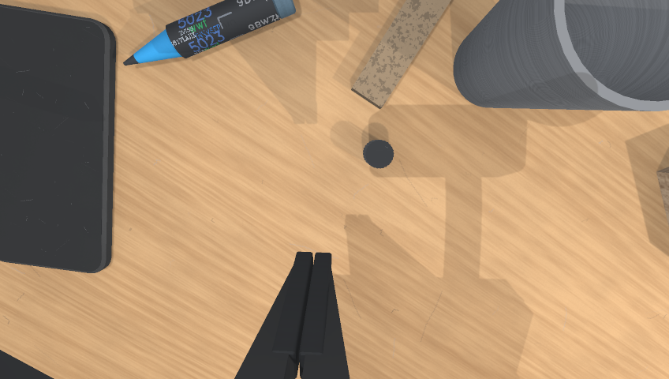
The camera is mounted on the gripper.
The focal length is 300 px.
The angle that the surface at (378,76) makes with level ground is 0°.
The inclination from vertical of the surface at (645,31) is 7°.
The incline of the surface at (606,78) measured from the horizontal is 84°.
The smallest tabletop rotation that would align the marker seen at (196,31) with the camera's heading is 72°.
